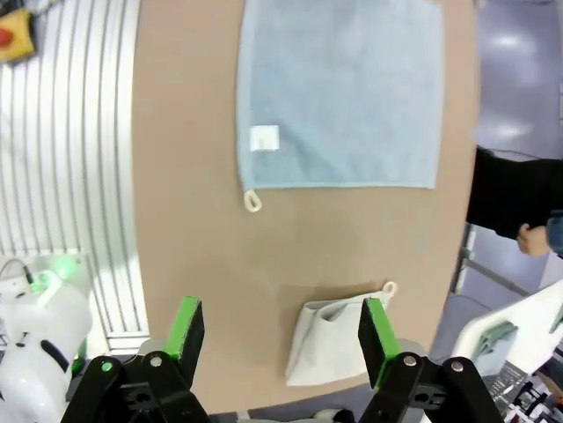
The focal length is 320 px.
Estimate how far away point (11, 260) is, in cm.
44.4
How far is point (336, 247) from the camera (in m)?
0.492
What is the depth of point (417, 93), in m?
0.465
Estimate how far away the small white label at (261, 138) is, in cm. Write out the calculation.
Real size ~ 3.8 cm
Edge pixels: (250, 138), (278, 138)
Apparent size = 278 - 250 = 28 px
Depth = focal length * real size / apparent size = 320 * 3.8 / 28 = 43.4 cm
